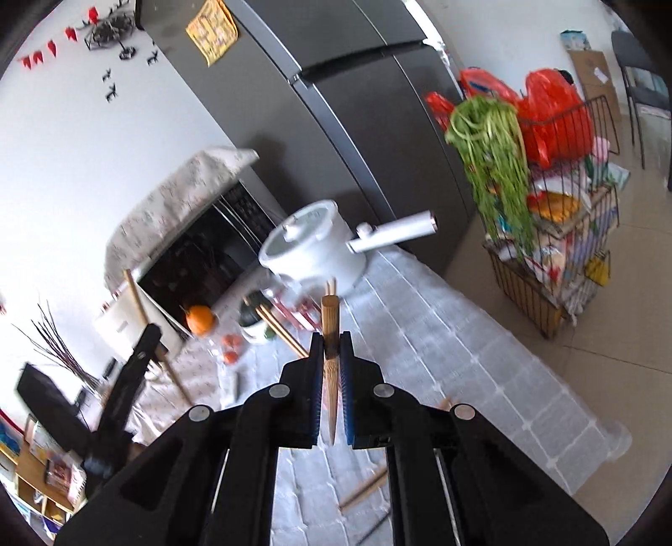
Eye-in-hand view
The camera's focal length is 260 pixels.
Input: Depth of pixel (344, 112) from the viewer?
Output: 0.546 m
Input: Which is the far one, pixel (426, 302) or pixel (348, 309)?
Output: pixel (348, 309)
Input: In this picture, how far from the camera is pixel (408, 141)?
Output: 0.692 m
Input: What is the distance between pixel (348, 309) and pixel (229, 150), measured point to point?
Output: 0.562 m
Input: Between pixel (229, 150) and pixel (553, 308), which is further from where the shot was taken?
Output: pixel (229, 150)
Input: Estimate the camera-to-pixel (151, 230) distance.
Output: 0.580 m
